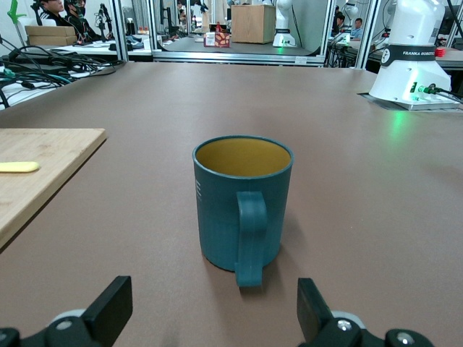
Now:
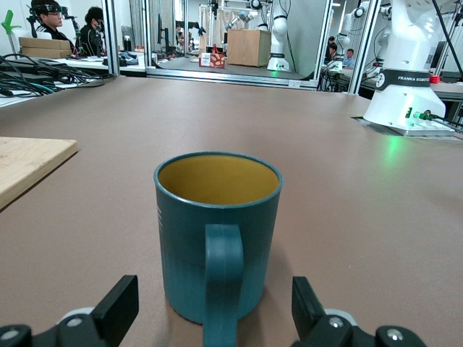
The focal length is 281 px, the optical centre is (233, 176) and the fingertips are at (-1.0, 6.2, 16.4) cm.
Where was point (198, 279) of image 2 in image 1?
[230, 235]
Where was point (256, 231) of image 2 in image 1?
[274, 196]
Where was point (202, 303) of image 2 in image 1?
[233, 255]
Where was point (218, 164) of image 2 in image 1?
[241, 145]
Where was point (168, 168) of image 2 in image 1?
[202, 150]
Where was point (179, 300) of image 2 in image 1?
[215, 254]
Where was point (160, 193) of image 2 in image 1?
[198, 169]
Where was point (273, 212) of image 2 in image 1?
[286, 182]
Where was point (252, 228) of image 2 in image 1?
[271, 194]
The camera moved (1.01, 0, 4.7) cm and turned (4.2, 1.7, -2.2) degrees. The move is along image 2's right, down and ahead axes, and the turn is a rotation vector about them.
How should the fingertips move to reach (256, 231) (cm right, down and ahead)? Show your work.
Match in image 1: (274, 196)
Lens distortion: small
Without the rotation = (274, 196) rotated by (-4.2, -1.7, 2.2) degrees = (265, 218)
Parallax in y = 218 - 231 = -13 px
Pixels from centre = 218 - 176 = 42 px
Depth = (focal length · move down - pixels from centre · move ahead) / parallax = (281 · 0 - 42 · 4.7) / (-13) = (0 - 197.4) / (-13) = -197.4 / (-13) = 15.2 cm
Right of the camera = (x - centre x) · depth / focal length = (256 - 233) · 15.2 / 281 = 1.2 cm
Down from the camera = (y - centre y) · depth / focal length = (231 - 176) · 15.2 / 281 = 3.0 cm
Offset = (right, down, depth) - fingertips = (1.2, 3.0, 15.2) - (-1.0, 6.2, 16.4) = (2.2, -3.2, -1.2) cm
Between the fingers? no
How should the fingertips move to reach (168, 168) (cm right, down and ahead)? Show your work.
Match in image 1: (202, 150)
Lens distortion: small
Without the rotation = (202, 150) rotated by (-4.2, -1.7, 2.2) degrees = (194, 169)
Parallax in x = 194 - 168 = 26 px
Pixels from centre = 194 - 233 = -39 px
Depth = (focal length · move right - pixels from centre · move ahead) / parallax = (281 · 1.01 - (-39) · 4.7) / 26 = (283.81 - (-183.3)) / 26 = 467.11 / 26 = 18.0 cm
Right of the camera = (x - centre x) · depth / focal length = (168 - 233) · 18.0 / 281 = -4.2 cm
Down from the camera = (y - centre y) · depth / focal length = (168 - 176) · 18.0 / 281 = -0.5 cm
Offset = (right, down, depth) - fingertips = (-4.2, -0.5, 18.0) - (-1.0, 6.2, 16.4) = (-3.2, -6.7, 1.6) cm
Between the fingers? no
